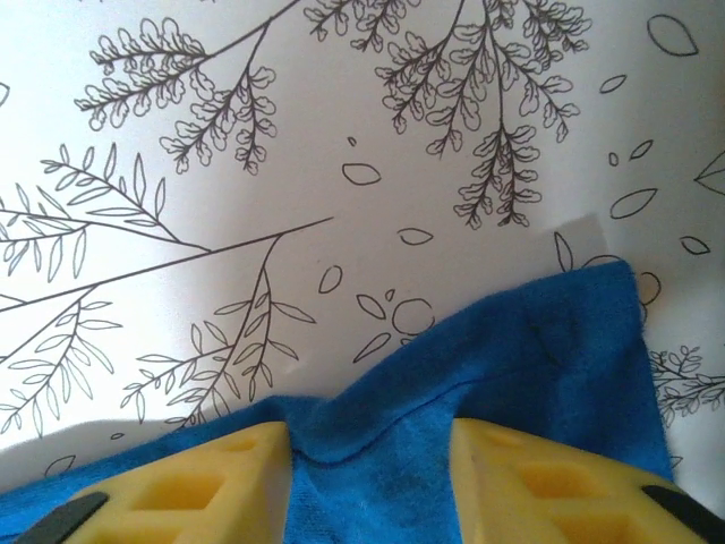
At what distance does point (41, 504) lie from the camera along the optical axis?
0.317ft

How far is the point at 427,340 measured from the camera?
3.41 inches

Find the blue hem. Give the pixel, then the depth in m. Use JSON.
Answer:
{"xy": [531, 350], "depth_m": 0.086}

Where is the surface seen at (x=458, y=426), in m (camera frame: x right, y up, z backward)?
(0.018, -0.030, -0.086)

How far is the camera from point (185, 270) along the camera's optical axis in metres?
0.086

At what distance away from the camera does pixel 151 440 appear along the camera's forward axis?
96 mm

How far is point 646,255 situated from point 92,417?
0.387ft

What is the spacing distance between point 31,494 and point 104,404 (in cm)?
2.8

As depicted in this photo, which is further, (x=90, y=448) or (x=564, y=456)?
(x=90, y=448)

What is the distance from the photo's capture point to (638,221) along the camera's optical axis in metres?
0.081

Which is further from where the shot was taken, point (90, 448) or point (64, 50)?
point (90, 448)

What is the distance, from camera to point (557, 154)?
7.9cm

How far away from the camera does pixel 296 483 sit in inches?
3.71

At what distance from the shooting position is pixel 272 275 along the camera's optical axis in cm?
8.6

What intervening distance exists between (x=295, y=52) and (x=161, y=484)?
0.074 metres

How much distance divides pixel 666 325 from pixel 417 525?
66 millimetres

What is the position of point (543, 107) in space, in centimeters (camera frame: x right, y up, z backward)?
(3.1, 2.9, -7.7)
